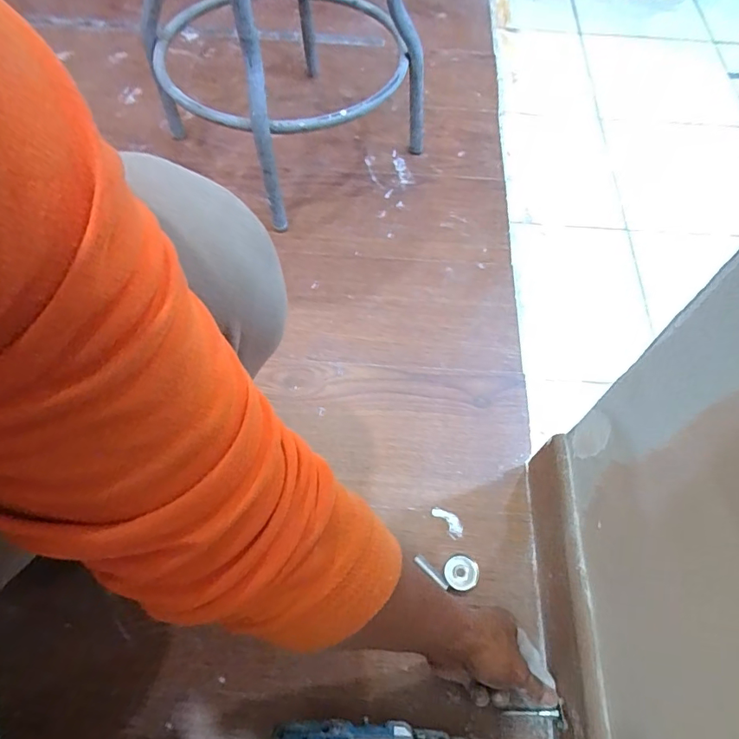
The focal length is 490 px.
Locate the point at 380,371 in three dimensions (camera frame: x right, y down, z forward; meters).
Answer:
(0.017, 0.005, 0.668)

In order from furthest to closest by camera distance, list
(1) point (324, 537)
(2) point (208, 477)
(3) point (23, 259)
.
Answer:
(1) point (324, 537), (2) point (208, 477), (3) point (23, 259)

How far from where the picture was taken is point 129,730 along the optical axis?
461mm

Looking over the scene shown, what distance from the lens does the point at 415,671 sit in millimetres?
481

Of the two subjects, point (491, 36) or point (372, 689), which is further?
point (491, 36)

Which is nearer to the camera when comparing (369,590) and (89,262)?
(89,262)

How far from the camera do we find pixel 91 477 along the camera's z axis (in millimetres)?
175

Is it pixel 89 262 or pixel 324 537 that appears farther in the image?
pixel 324 537

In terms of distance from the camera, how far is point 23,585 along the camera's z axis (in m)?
0.52

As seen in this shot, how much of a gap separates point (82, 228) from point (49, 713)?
545 mm

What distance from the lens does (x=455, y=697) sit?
0.47 meters

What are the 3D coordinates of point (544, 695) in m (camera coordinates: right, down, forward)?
(0.166, 0.307, 0.431)

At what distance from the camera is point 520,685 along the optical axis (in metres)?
0.42

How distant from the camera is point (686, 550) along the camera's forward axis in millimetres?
316

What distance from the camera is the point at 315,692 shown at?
476 mm

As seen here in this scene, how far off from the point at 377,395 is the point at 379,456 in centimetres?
8.6

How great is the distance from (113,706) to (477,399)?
1.712 feet

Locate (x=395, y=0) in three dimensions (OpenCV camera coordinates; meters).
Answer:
(0.040, -0.514, 0.722)

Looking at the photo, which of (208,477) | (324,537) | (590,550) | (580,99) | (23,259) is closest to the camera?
(23,259)

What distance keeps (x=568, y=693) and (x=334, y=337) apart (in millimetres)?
495

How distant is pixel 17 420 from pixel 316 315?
1.855 feet

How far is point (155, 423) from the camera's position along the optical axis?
0.18 metres

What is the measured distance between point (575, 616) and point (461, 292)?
1.532 ft
